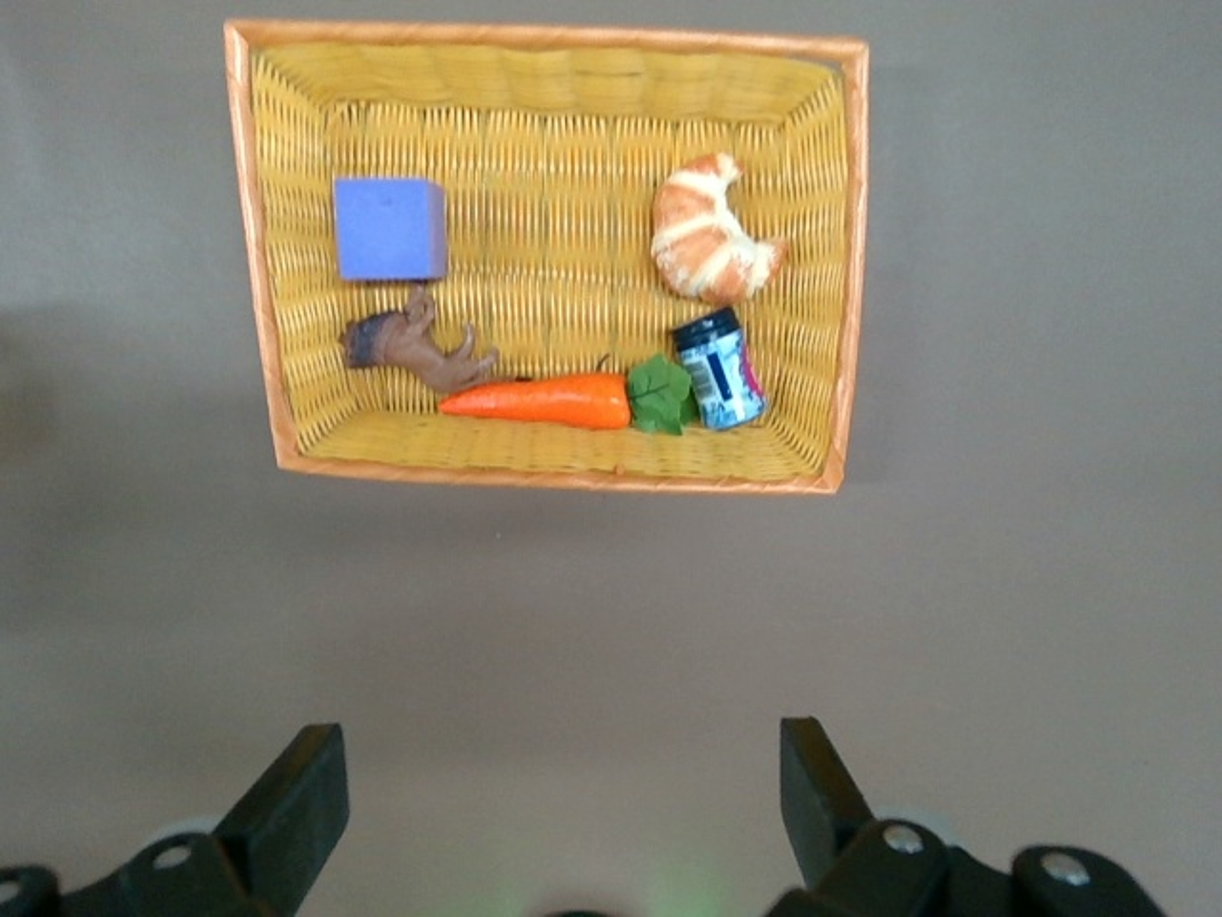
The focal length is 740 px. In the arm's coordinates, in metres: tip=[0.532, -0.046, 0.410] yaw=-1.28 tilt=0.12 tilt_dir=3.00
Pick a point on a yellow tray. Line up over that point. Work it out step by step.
Yellow tray: pixel (545, 35)
Spot straight below the gripper: (622, 426)
Error right in the image ≈ -0.044 m
Error up in the image ≈ 0.245 m
Image right, in the arm's axes = (cos(yaw), sin(yaw)) = (cos(-1.28), sin(-1.28)) = (0.287, -0.958)
Image up, in the arm's axes = (-sin(yaw), cos(yaw)) = (0.958, 0.287)
Move = error right * image right + error up * image up = -0.044 * (0.287, -0.958) + 0.245 * (0.958, 0.287) = (0.222, 0.112) m
New position = tip + move = (0.532, -0.046) + (0.222, 0.112) = (0.754, 0.066) m
Length of the move = sqrt(0.222^2 + 0.112^2) = 0.249 m
Already lined up (within 0.02 m)? 0.249 >= 0.02, so no
